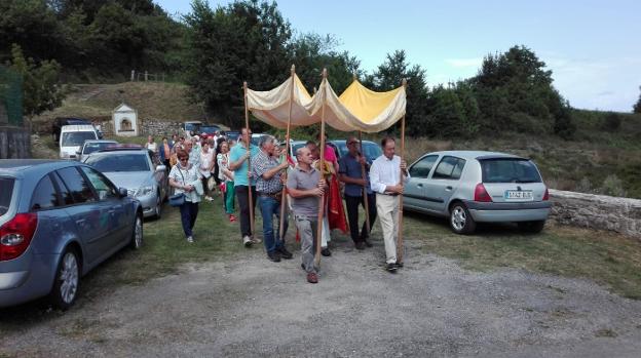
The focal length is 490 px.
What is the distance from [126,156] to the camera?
11.1 m

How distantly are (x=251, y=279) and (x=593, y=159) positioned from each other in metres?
28.9

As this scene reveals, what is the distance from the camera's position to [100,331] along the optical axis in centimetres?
447

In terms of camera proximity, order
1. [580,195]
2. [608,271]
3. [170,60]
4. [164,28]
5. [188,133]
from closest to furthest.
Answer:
[608,271] < [580,195] < [188,133] < [170,60] < [164,28]

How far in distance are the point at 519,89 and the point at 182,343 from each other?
59.2 metres

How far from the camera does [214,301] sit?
5.30m

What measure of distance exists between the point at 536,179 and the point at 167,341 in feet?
22.3

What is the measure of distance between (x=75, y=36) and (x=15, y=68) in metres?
29.3

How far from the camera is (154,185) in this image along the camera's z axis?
401 inches

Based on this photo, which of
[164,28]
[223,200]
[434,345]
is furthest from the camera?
[164,28]

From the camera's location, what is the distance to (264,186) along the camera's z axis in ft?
22.8

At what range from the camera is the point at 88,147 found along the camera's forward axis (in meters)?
15.5

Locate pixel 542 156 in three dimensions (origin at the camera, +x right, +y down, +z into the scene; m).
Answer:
(14.28, -1.45, 31.50)

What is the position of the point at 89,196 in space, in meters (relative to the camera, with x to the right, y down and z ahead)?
(-2.77, 0.21, 5.88)

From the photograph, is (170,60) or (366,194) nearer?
(366,194)

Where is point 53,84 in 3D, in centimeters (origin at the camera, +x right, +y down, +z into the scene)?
(-1590, -564, 2927)

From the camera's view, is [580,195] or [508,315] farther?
[580,195]

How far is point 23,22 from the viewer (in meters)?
47.2

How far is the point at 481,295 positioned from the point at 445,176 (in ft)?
12.8

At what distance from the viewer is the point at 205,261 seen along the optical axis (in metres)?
6.92

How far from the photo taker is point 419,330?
4570 mm

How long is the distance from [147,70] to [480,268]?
211 ft

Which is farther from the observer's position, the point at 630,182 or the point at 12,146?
the point at 630,182
